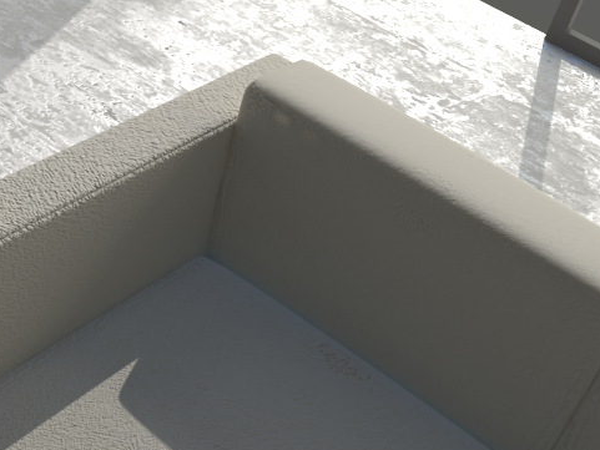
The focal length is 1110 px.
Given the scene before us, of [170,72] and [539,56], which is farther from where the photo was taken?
[539,56]

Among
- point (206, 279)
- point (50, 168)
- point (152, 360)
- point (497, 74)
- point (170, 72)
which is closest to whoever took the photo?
point (50, 168)

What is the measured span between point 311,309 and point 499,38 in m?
1.94

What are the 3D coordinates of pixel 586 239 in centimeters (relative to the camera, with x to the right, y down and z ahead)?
(34, 2, 136)

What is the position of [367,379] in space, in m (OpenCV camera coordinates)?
(0.09, 0.21, 1.48)

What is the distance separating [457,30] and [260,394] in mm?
2075

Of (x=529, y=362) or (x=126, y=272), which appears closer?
(x=529, y=362)

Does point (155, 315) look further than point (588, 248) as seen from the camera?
Yes

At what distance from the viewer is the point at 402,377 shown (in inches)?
58.8

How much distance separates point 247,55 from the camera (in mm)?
2871

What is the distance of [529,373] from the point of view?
4.48ft

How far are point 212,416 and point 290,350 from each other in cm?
18

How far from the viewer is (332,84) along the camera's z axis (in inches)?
59.5

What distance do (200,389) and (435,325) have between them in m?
0.31

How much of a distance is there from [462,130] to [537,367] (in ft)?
5.02

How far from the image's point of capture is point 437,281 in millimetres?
1389

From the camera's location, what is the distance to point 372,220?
1413 mm

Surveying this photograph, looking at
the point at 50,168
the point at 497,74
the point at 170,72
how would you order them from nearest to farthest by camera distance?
the point at 50,168 < the point at 170,72 < the point at 497,74

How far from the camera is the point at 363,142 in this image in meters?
1.41

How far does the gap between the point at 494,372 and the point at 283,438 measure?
0.28 metres

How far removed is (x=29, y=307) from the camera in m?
1.31

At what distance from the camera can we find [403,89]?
292 centimetres

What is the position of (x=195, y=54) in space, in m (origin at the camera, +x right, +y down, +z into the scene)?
(-0.26, -0.43, 2.81)
